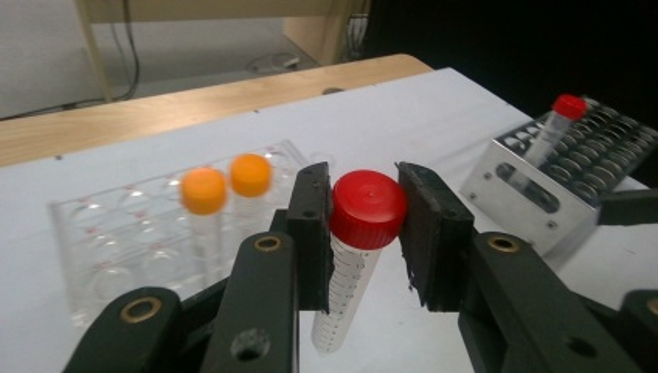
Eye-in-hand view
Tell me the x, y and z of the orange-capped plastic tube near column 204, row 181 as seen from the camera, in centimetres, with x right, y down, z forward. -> [-5.7, -0.3, 15.3]
